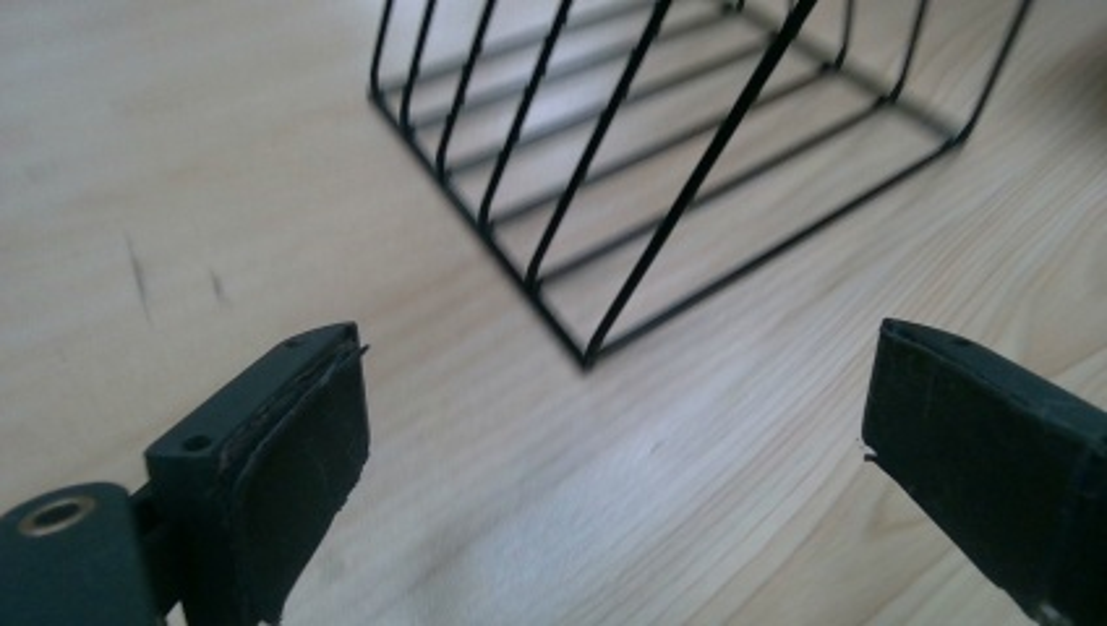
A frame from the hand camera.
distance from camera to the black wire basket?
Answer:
Estimated at 24.1 cm.
